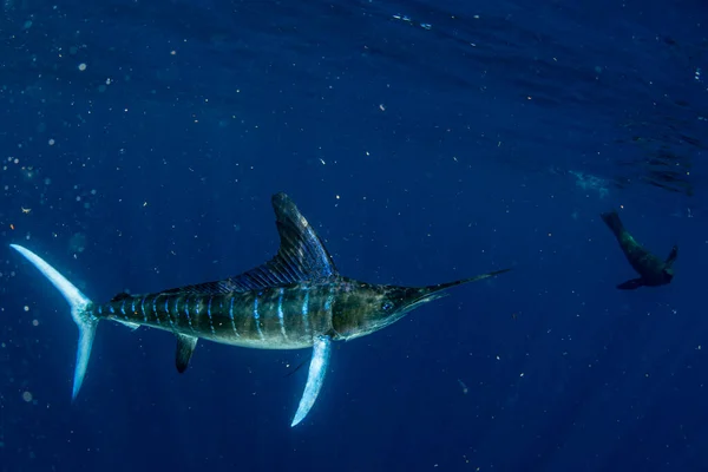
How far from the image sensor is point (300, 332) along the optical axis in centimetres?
401

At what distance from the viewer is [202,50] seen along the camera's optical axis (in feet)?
65.6

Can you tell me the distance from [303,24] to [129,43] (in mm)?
8435

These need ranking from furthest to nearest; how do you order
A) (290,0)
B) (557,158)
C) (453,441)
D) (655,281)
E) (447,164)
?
(447,164) > (557,158) > (453,441) > (290,0) > (655,281)

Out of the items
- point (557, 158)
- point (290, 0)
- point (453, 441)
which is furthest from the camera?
point (557, 158)

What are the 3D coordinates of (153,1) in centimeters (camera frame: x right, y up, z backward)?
(-600, 703, -1545)

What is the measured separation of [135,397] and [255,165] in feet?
189

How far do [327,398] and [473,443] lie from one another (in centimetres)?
554

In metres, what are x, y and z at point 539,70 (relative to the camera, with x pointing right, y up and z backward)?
(5.70, 5.09, -15.78)

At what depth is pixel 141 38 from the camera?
763 inches

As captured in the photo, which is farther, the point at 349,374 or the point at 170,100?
the point at 170,100

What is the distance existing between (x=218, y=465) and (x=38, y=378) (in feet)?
27.2

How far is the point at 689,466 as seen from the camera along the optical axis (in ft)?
85.6

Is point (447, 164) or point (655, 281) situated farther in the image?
point (447, 164)

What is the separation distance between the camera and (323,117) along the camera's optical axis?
30469mm

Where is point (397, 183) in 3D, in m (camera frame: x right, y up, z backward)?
(5.29, 6.45, -63.19)

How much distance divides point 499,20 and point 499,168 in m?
23.9

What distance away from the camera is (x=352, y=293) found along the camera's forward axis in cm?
398

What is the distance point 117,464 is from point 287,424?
5016 millimetres

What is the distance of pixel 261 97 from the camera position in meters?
27.5

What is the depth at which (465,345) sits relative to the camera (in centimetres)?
3659

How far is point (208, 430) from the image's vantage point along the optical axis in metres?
15.8
